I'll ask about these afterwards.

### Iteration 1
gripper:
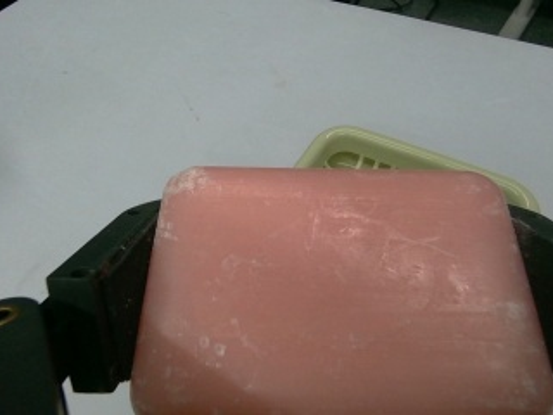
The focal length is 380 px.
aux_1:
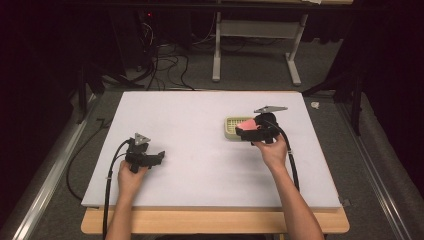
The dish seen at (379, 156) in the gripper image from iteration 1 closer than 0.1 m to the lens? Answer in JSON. {"result": false}

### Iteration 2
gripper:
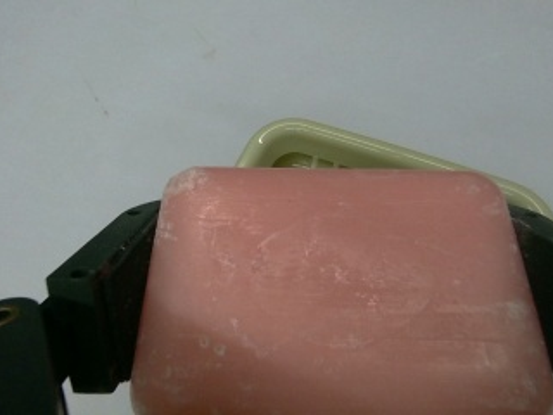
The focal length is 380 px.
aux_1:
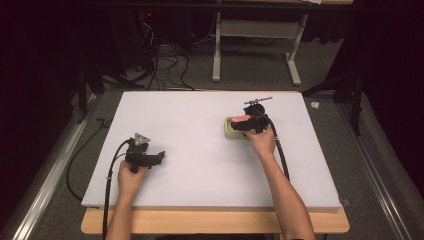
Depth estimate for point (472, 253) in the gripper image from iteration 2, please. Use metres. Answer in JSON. {"result_m": 0.068}
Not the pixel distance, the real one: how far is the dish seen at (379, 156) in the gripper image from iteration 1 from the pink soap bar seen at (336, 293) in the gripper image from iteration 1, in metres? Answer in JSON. {"result_m": 0.161}

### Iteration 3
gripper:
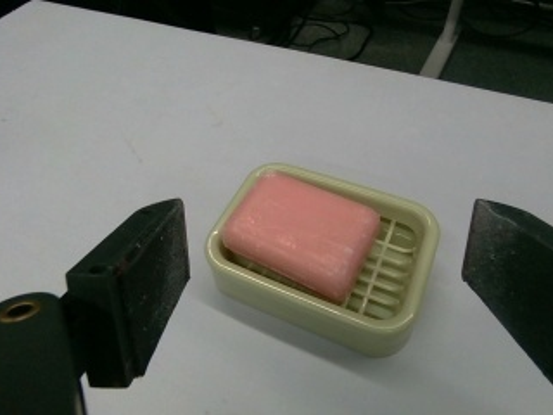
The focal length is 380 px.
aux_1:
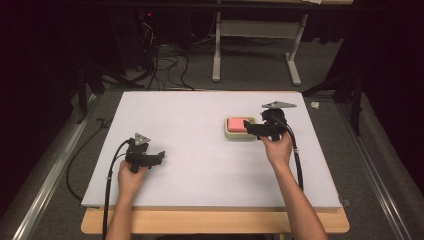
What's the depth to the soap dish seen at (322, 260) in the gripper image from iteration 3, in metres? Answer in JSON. {"result_m": 0.189}
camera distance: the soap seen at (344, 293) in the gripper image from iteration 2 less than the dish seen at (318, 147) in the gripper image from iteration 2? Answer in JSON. {"result": true}
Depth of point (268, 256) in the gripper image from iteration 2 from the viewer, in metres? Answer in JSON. {"result_m": 0.069}
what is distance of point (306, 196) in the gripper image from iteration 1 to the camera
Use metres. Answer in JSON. {"result_m": 0.074}
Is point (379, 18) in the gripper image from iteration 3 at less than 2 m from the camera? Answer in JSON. {"result": true}
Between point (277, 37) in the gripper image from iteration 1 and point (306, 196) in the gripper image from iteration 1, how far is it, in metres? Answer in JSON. {"result_m": 0.298}
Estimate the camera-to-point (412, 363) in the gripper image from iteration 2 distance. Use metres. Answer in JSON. {"result_m": 0.060}
